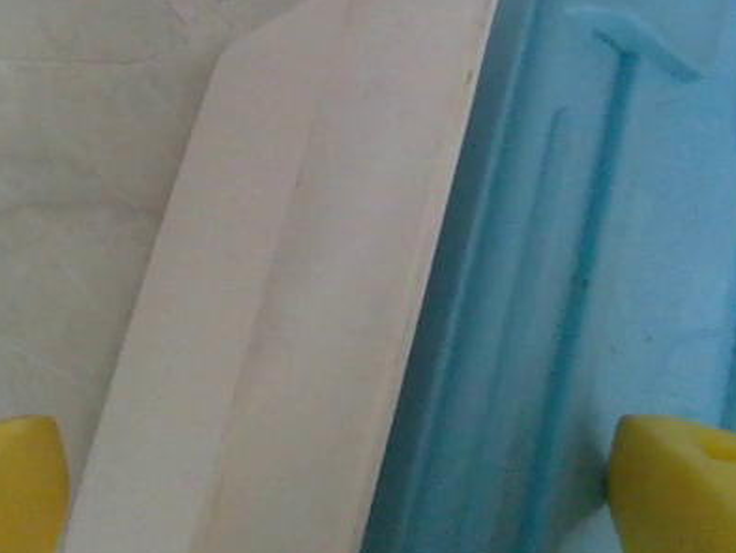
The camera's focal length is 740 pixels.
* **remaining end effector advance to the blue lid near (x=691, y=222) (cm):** 2
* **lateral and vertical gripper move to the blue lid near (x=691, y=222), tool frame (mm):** right by 51 / up by 21
